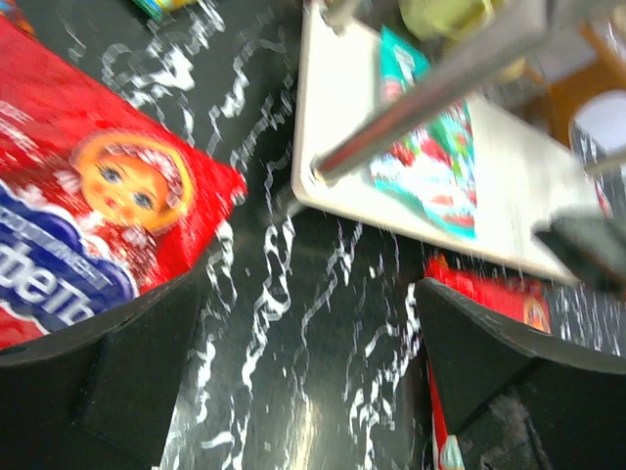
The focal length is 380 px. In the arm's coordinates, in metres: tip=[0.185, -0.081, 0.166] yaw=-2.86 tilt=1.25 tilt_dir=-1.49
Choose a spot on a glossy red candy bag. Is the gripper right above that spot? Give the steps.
Glossy red candy bag: at (111, 206)
Where the gripper would land: (198, 324)
Error right in the image: about -0.071 m
Error up in the image: about 0.057 m
Image right, in the arm's axes = (cos(yaw), sin(yaw)) = (cos(-2.86), sin(-2.86)) = (-0.961, -0.278)
Image up, in the arm's axes = (-sin(yaw), cos(yaw)) = (0.278, -0.961)
Move = error right * image right + error up * image up = -0.071 * (-0.961, -0.278) + 0.057 * (0.278, -0.961) = (0.084, -0.035) m
New position = tip + move = (0.185, -0.081) + (0.084, -0.035) = (0.269, -0.116) m
Length of the move = sqrt(0.084^2 + (-0.035)^2) = 0.091 m
Lined up (within 0.02 m)? 0.091 >= 0.02, so no
